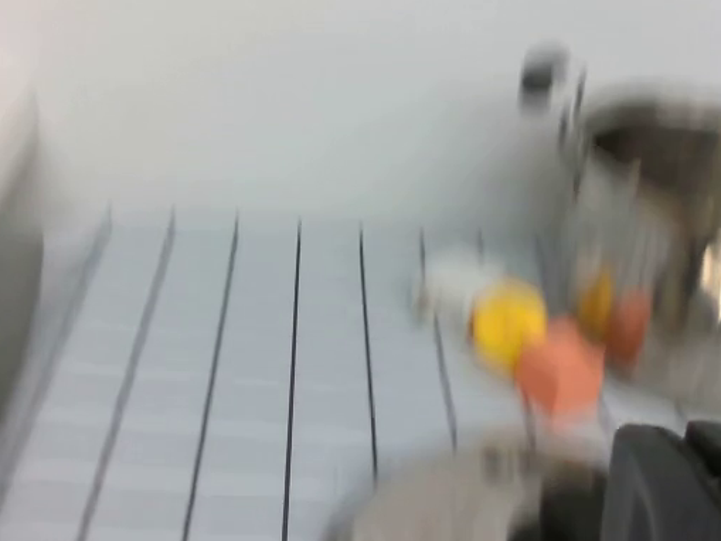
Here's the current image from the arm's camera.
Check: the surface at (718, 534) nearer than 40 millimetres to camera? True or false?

false

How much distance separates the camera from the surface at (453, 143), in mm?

681 millimetres

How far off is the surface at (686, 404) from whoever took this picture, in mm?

546 millimetres

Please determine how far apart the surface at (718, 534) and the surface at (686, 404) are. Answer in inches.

19.6 inches

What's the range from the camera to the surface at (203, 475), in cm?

44.8 centimetres

